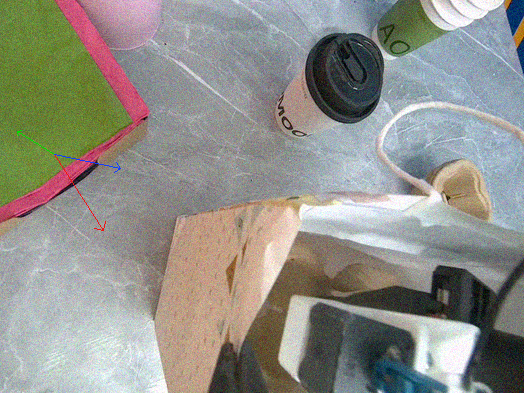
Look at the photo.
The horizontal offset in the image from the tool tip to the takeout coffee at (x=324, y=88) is 9.1 cm right.
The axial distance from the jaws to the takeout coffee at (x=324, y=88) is 24.5 cm.
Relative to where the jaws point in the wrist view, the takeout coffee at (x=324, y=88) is 3.7 cm up.
